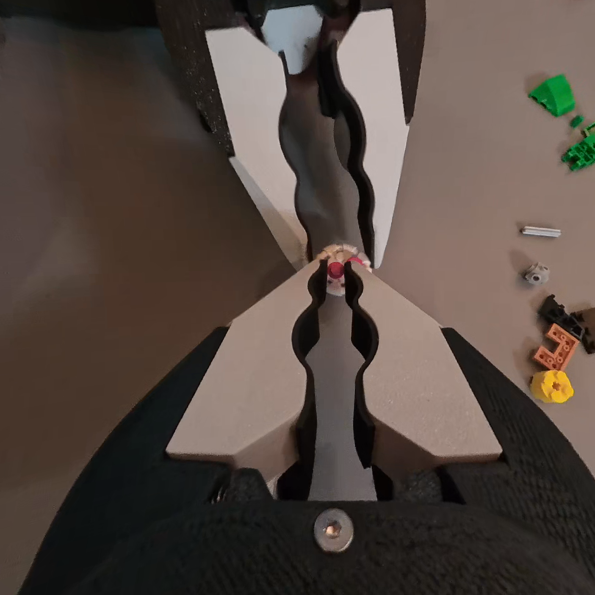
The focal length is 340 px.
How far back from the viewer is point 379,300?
0.105 m

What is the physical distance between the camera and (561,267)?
0.608 feet

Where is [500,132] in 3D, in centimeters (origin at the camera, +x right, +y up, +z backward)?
(13.7, 11.1, -21.2)

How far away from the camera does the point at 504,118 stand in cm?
21.5

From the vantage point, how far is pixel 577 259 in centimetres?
18.6

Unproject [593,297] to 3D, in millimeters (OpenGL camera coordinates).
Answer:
(174, 1, -180)

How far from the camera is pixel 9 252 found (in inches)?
7.57

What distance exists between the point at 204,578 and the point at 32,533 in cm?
15.7

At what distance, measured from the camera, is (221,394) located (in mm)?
79

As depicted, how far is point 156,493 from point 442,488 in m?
0.050

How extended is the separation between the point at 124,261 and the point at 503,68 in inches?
11.08

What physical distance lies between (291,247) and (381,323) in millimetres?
70

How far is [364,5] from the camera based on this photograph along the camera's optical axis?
121 millimetres

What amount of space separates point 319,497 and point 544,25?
0.360m

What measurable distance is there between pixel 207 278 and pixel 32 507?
12.1 centimetres

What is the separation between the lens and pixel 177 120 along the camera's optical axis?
215 mm

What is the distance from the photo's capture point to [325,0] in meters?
0.125

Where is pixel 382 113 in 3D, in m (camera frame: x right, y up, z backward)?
(0.035, 0.075, -0.134)
